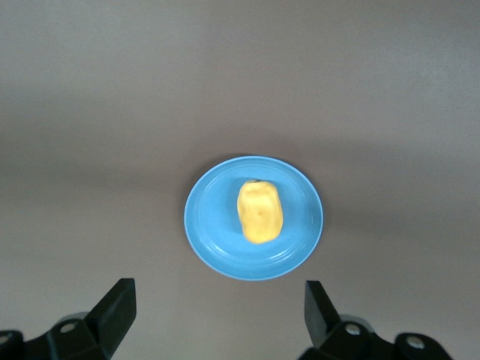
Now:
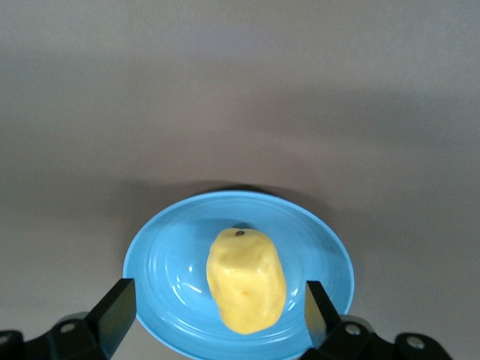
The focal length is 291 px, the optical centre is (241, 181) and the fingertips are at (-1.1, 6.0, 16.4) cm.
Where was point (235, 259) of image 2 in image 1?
[255, 193]
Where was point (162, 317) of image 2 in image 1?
[200, 239]
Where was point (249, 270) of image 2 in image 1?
[262, 199]
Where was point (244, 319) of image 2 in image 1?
[258, 231]
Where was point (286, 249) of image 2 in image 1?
[283, 197]
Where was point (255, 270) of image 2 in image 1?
[266, 199]
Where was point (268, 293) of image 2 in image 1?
[273, 214]
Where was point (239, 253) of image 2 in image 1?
[257, 190]
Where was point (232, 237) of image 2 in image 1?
[253, 182]
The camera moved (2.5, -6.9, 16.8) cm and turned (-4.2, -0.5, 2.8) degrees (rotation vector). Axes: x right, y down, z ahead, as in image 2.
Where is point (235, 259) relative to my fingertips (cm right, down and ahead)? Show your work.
Match in image 1: (255, 193)
Lens distortion: small
Corrected for the turn = (255, 193) rotated by (4.2, 0.5, -2.8) degrees = (258, 171)
Parallax in y = 171 − 259 = -88 px
Pixels from centre = 171 − 181 = -10 px
Depth = (focal length × move down − pixels from centre × move ahead) / parallax = (291 × (-6.9) − (-10) × 16.8) / (-88) = (-2007.9 − (-168)) / (-88) = -1839.9 / (-88) = 20.9 cm
Right of the camera = (x − centre x) × depth / focal length = (235 − 241) × 20.9 / 291 = -0.4 cm
Down from the camera = (y − centre y) × depth / focal length = (259 − 181) × 20.9 / 291 = 5.6 cm
From the fingertips = (right, down, depth) − fingertips = (-0.4, 5.6, 20.9) − (-1.1, 6.0, 16.4) = (0.7, -0.4, 4.5) cm
Between the fingers? no
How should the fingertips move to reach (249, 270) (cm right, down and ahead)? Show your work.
Match in image 1: (262, 199)
Lens distortion: small
Corrected for the turn = (262, 199) rotated by (4.2, 0.5, -2.8) degrees = (265, 177)
Parallax in y = 177 − 270 = -93 px
Pixels from centre = 177 − 181 = -4 px
Depth = (focal length × move down − pixels from centre × move ahead) / parallax = (291 × (-6.9) − (-4) × 16.8) / (-93) = (-2007.9 − (-67.2)) / (-93) = -1940.7 / (-93) = 20.9 cm
Right of the camera = (x − centre x) × depth / focal length = (249 − 241) × 20.9 / 291 = 0.6 cm
Down from the camera = (y − centre y) × depth / focal length = (270 − 181) × 20.9 / 291 = 6.4 cm
From the fingertips = (right, down, depth) − fingertips = (0.6, 6.4, 20.9) − (-1.1, 6.0, 16.4) = (1.7, 0.4, 4.5) cm
Between the fingers? no
